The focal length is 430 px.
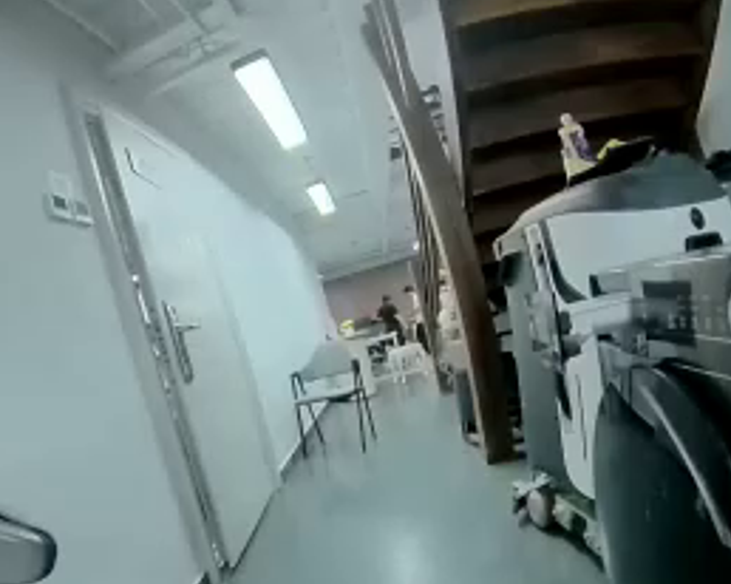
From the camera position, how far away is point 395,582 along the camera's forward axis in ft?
4.417

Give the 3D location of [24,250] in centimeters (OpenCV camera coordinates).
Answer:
(-95.2, -18.8, 100.9)

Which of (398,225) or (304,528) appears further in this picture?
(398,225)

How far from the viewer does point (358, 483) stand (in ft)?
7.900

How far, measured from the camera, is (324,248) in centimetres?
504.7

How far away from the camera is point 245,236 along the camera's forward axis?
3465mm

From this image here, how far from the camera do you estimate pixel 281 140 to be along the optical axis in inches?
137.67

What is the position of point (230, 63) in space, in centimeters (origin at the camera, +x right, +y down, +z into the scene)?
(-66.1, -133.9, 240.2)

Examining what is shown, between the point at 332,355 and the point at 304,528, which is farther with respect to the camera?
the point at 332,355

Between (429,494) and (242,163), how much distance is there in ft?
11.262

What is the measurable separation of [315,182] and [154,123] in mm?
2399

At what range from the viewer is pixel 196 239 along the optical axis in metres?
2.352

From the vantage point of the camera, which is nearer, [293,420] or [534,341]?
[534,341]

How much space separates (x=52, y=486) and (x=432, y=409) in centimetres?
340.6

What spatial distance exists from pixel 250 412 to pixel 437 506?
45.36 inches

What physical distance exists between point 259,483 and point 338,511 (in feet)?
1.569

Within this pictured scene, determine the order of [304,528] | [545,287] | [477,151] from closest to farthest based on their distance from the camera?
[545,287] < [304,528] < [477,151]

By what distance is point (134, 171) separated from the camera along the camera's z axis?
1.826 metres

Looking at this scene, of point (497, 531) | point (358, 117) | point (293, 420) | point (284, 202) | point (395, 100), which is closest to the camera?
point (497, 531)

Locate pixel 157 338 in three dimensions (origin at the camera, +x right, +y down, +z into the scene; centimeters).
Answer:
(-79.8, 15.4, 154.7)

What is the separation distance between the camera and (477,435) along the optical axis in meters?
2.664

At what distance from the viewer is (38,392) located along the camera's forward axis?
2.875 ft

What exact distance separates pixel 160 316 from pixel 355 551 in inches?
50.49
